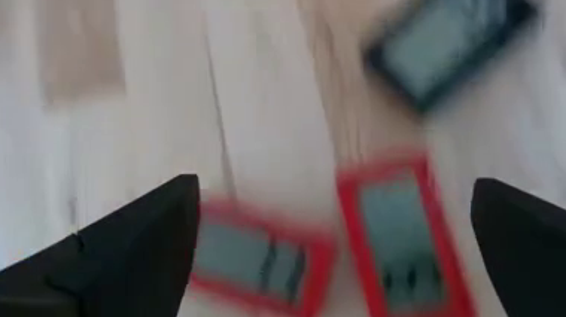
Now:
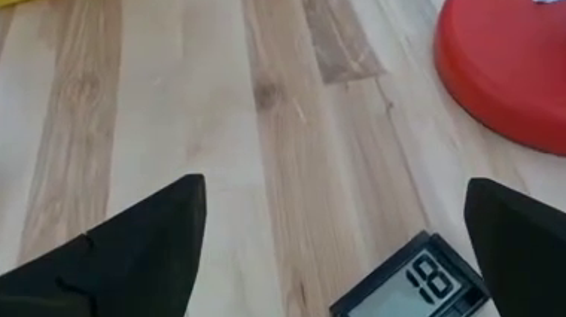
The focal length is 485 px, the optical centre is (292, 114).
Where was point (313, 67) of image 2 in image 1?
out of view
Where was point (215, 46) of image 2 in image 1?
out of view
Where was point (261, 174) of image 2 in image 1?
out of view
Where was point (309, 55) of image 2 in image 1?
out of view
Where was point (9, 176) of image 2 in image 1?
out of view
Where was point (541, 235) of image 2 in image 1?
on the gripper
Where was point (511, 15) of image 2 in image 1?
out of view
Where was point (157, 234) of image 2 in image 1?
on the gripper
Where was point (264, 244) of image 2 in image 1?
out of view
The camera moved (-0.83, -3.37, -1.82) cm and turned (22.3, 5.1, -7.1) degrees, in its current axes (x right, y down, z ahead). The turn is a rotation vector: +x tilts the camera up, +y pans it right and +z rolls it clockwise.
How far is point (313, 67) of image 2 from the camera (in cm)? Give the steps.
Same point in image 1: out of view, so can't triangulate
Depth by eye ≈ 30.9 cm
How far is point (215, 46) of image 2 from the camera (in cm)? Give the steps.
Same point in image 1: out of view, so can't triangulate
Depth by eye ≈ 33.0 cm
